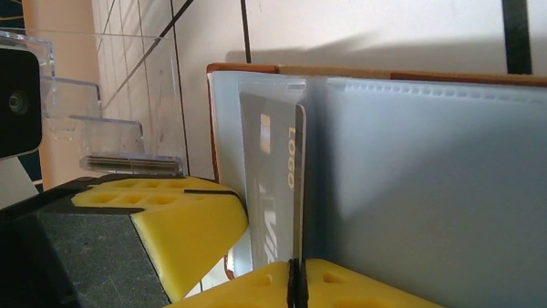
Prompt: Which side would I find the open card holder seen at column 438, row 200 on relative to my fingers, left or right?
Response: right

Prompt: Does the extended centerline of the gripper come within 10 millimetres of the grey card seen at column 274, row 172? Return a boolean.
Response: false

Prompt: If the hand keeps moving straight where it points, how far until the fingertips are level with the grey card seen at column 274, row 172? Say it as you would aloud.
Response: sixteen millimetres

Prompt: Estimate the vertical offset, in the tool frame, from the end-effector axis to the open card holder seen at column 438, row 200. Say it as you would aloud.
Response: up by thirty-seven millimetres

